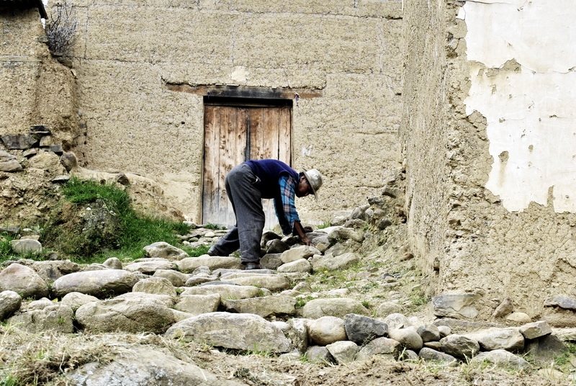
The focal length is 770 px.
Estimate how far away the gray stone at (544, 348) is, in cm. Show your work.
Edges: (531, 357), (559, 339)
Actual size ≈ 17.4 cm
Size in pixels = √((559 - 531)² + (357 - 339)²) = 33 px
Depth = focal length · actual size / size in pixels = 770 · 17.4 / 33 = 406.0 cm
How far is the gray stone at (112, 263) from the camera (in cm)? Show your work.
Edges: (102, 263), (122, 263)
Actual size ≈ 15.0 cm
Size in pixels = 122 - 102 = 20 px
Depth = focal length · actual size / size in pixels = 770 · 15.0 / 20 = 577.5 cm
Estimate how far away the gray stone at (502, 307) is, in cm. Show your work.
Edges: (512, 300), (494, 317)
Actual size ≈ 13.8 cm
Size in pixels = √((512 - 494)² + (317 - 300)²) = 25 px
Depth = focal length · actual size / size in pixels = 770 · 13.8 / 25 = 425.0 cm
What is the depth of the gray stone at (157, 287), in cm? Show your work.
Edges: (133, 286), (176, 292)
Actual size ≈ 26.6 cm
Size in pixels = √((176 - 133)² + (292 - 286)²) = 43 px
Depth = focal length · actual size / size in pixels = 770 · 26.6 / 43 = 476.3 cm
